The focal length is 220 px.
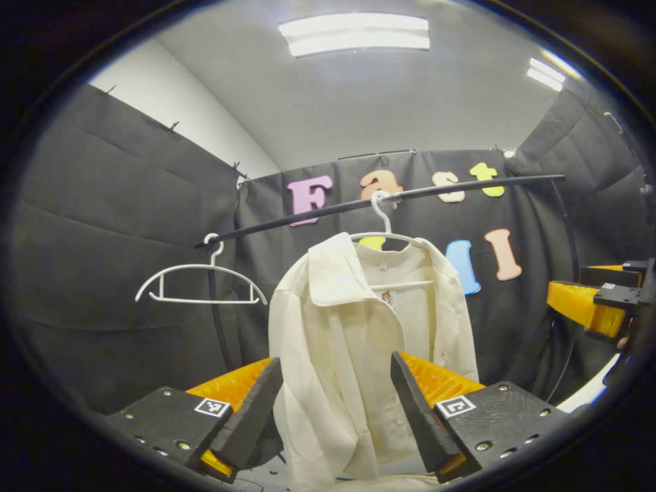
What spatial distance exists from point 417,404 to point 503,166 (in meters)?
1.511

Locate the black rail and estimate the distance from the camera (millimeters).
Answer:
(445, 190), 400 millimeters

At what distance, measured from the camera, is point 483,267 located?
842 millimetres

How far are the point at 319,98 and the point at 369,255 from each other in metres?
2.605

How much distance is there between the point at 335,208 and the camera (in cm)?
45.3

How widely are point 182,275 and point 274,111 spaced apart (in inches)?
93.84

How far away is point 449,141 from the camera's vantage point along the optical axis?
7.677 ft

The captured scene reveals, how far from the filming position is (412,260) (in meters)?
0.420

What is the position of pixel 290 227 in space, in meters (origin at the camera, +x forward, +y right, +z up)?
(1.201, -0.212, 0.115)

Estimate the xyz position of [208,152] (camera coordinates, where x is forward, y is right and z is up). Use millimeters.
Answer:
(1204, -815, 720)

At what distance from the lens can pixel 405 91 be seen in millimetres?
1808

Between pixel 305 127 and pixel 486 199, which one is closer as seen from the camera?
pixel 486 199

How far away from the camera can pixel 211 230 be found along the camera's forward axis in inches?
43.09

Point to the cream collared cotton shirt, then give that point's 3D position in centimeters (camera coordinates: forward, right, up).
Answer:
(363, 341), at (31.2, 5.6, -17.1)

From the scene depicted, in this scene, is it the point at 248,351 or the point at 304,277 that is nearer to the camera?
the point at 304,277

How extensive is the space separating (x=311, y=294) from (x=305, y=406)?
18.6cm

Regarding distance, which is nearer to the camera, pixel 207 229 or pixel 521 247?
pixel 521 247

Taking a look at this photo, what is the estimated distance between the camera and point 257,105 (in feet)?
6.504

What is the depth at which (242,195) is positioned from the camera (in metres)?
1.432
